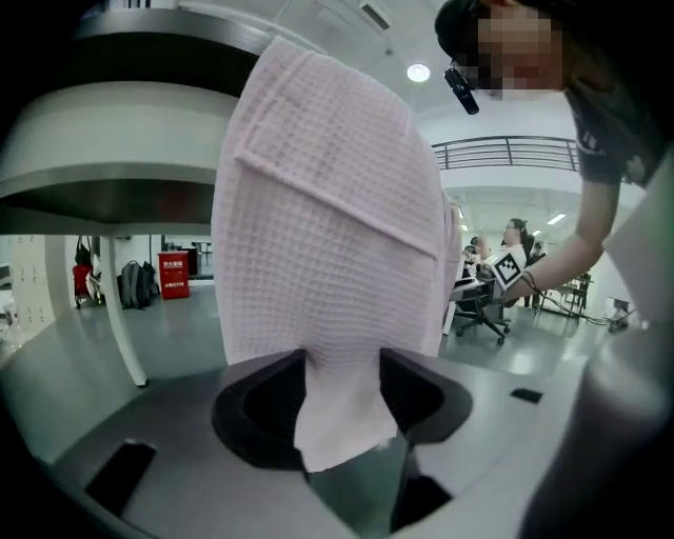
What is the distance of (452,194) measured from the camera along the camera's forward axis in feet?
10.928

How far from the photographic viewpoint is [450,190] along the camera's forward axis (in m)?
3.114

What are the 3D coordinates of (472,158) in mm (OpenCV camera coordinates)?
(3020, -2584, 2543)

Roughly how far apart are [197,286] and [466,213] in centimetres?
722.6

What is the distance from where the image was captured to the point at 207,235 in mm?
1970

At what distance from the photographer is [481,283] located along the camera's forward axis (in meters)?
0.272

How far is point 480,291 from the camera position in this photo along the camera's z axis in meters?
0.267

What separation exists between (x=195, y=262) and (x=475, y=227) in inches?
369.71

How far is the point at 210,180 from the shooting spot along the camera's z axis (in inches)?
71.88

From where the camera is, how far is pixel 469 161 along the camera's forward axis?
102.91 inches

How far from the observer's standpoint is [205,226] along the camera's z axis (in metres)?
1.928

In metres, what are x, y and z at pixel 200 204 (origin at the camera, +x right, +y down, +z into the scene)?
(-2.052, -0.986, 1.810)

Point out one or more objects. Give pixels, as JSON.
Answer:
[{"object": "white table leg", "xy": [122, 326]}, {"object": "robe", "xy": [326, 232]}]
